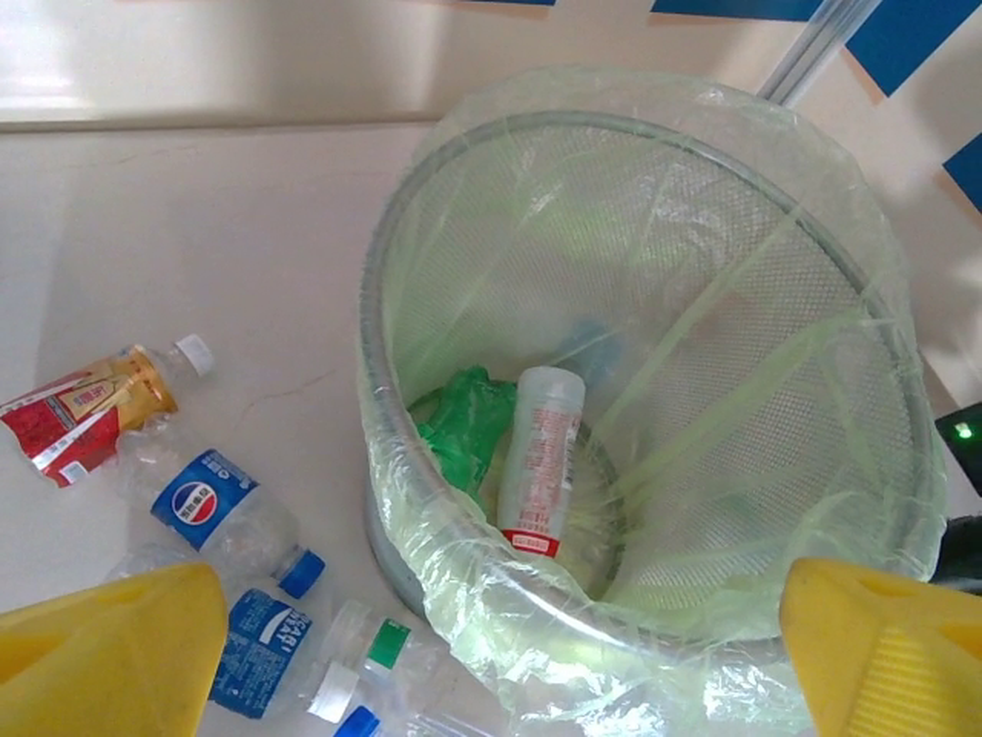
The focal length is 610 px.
Does the crushed green bottle at (x=461, y=430) fall outside a 20 centimetres radius around the gripper's fingertips?
=> Yes.
In this wrist camera shot, should the red-edged label at (x=537, y=469) be moved to the right or to the left to line up with the gripper?
=> left
